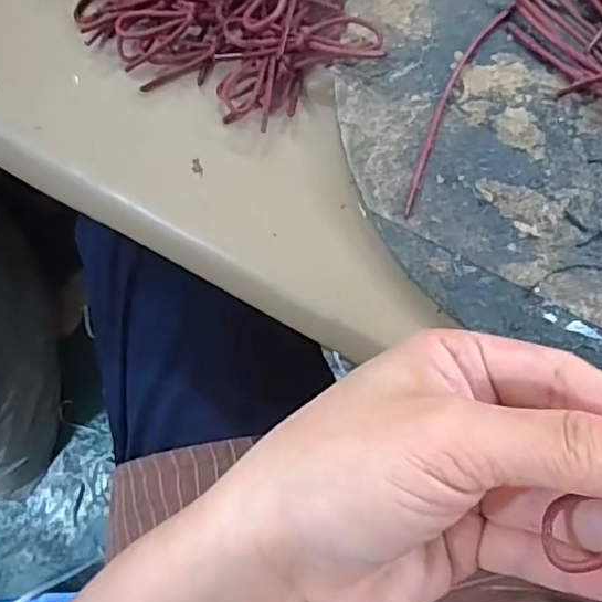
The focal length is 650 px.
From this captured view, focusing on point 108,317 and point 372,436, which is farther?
point 108,317

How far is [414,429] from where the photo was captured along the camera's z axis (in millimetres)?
154

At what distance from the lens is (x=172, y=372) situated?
39.0 centimetres

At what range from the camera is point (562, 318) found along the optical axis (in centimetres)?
27.5

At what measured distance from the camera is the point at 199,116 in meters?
0.328

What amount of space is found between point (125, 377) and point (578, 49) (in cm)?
30.9

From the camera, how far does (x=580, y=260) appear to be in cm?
27.7

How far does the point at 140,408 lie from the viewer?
0.401 m

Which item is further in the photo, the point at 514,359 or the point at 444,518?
the point at 514,359

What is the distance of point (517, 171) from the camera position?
28.7 cm

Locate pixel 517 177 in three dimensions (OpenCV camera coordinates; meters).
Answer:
(0.098, -0.056, 0.286)

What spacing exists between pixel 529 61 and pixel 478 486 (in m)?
0.221

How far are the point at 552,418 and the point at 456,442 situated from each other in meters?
0.026

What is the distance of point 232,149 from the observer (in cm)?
32.2

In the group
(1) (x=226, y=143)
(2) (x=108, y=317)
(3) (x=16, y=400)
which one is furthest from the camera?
(3) (x=16, y=400)

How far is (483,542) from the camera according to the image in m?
0.186

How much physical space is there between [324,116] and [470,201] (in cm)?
8.6

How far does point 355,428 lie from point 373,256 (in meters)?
0.154

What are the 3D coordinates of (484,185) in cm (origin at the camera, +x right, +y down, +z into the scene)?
(8.4, -5.3, 28.8)

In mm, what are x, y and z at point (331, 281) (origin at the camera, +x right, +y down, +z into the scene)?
(15, -10, 305)

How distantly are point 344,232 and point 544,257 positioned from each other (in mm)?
92

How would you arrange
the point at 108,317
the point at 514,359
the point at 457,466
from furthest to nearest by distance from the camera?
1. the point at 108,317
2. the point at 514,359
3. the point at 457,466

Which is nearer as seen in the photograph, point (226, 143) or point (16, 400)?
point (226, 143)
